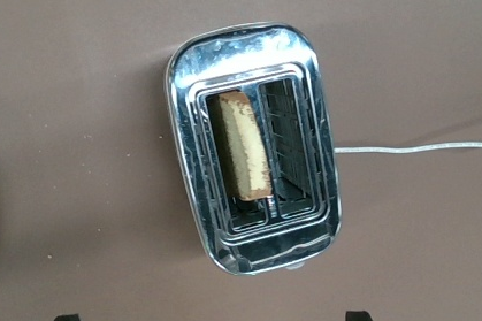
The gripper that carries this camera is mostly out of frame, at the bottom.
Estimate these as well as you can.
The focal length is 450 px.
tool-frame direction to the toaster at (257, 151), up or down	Up
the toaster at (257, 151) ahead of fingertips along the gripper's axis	237 millimetres
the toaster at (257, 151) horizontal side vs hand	Right
